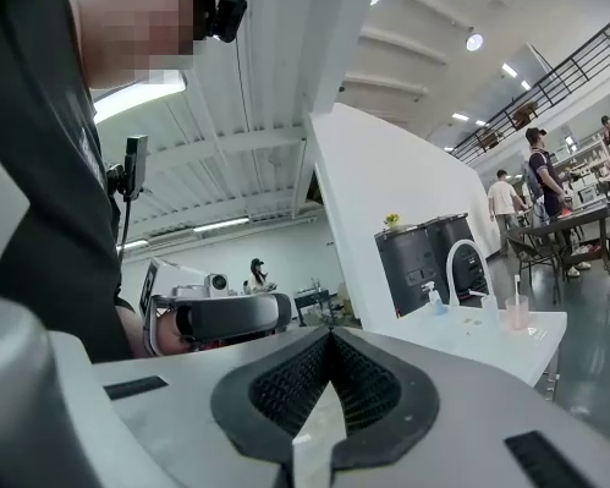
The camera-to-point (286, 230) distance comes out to 4.68 m.
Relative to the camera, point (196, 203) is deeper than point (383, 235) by 1.60 m.
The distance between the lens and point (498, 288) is 1.45 m.
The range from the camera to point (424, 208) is 2.45 m.
